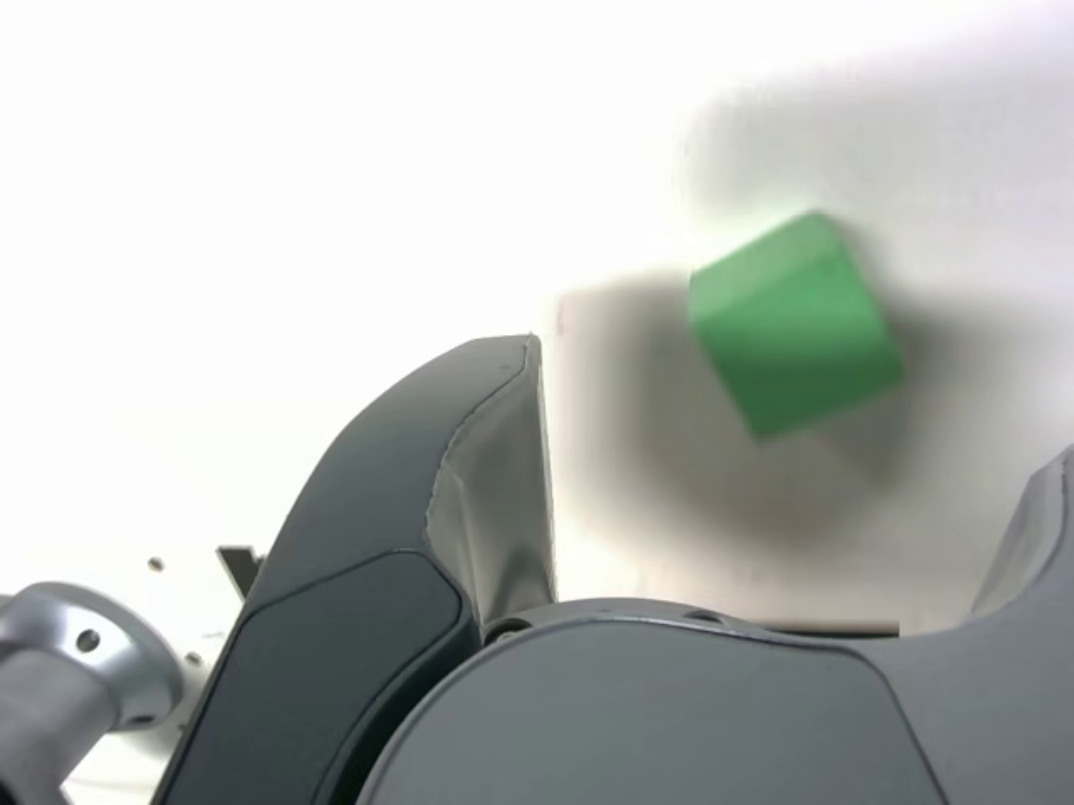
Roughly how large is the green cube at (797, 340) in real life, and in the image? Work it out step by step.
Real size ≈ 5.3 cm
Endpoints: (745, 245), (835, 410)
Size in the image = √((835 − 745)² + (410 − 245)²) = 188 px
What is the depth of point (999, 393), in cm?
19.5
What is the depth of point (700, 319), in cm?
16.6
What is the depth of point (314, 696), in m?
0.06
